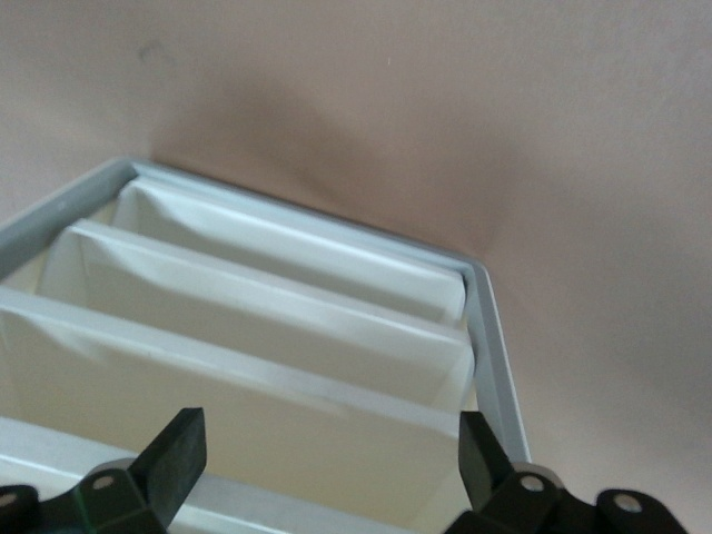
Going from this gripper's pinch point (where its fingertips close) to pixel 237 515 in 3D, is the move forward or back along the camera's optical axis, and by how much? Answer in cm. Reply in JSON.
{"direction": "back", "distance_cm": 2.1}

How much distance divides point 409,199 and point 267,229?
106 millimetres

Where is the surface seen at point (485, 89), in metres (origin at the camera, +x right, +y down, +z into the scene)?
(0.077, -0.112, 0.263)

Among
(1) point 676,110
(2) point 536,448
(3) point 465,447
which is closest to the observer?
(3) point 465,447

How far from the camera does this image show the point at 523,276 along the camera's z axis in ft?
1.092

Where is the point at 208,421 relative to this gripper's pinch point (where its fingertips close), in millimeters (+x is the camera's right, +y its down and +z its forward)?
(-68, 15, 59)

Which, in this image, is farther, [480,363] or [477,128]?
[477,128]

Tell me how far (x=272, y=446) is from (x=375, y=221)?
6.82 inches

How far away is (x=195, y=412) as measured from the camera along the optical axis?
14.6 centimetres

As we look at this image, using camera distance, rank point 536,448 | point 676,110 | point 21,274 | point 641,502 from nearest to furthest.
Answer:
point 641,502, point 21,274, point 676,110, point 536,448

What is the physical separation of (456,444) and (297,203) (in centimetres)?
20.4

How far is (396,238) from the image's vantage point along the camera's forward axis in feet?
1.060

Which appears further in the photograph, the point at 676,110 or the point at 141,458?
the point at 676,110

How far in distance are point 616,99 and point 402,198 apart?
14.4cm

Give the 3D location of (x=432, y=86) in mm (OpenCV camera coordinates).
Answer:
(45, -115, 266)

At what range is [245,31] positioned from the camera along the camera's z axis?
0.265 m

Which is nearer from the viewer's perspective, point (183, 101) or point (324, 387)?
point (324, 387)

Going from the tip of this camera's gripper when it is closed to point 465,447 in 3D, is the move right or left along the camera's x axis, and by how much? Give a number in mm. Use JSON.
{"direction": "right", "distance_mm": 45}

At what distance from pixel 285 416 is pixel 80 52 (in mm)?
276

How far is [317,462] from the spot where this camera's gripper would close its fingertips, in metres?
0.080

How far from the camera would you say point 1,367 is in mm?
220

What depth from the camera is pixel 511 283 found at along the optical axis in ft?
1.108

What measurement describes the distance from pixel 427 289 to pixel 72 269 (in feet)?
0.760

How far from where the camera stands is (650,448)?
421 millimetres

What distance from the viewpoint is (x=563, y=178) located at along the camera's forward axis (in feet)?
0.937

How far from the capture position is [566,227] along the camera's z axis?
305mm

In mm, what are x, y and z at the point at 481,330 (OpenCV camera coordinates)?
(75, 37, 267)
